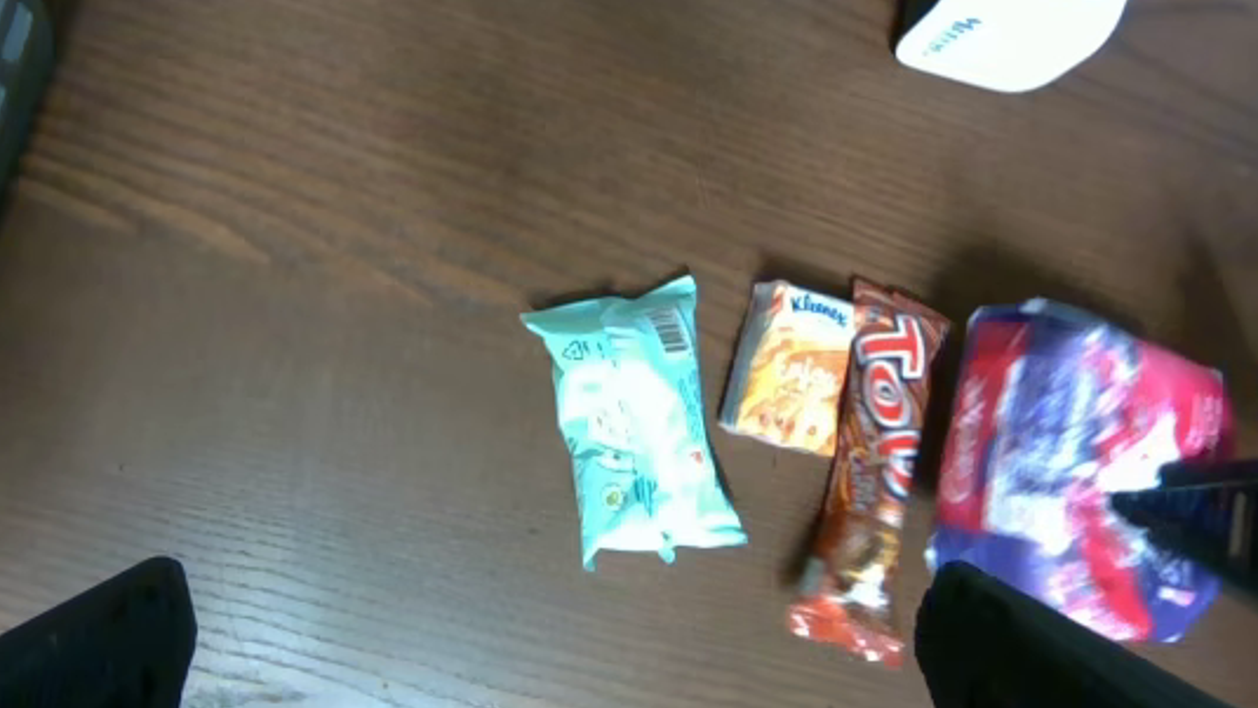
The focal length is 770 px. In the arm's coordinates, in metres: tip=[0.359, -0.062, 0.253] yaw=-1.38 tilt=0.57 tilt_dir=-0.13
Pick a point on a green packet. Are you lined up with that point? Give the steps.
Green packet: pixel (621, 342)
Where the gripper would land: (435, 452)
Offset right in the picture: about 0.079 m
Offset up in the picture: about 0.050 m
Picture right, in the arm's axes = (cos(yaw), sin(yaw)) = (cos(-1.38), sin(-1.38)) = (0.190, -0.982)
Picture up, in the arm's axes = (-sin(yaw), cos(yaw)) = (0.982, 0.190)
Move = offset right * picture right + offset up * picture up = 0.079 * (0.190, -0.982) + 0.050 * (0.982, 0.190) = (0.064, -0.068) m
New position = tip + move = (0.359, -0.062) + (0.064, -0.068) = (0.423, -0.130) m
Distance to move = sqrt(0.064^2 + (-0.068)^2) = 0.093 m
Lined up (within 0.02 m)? 0.093 >= 0.02, so no
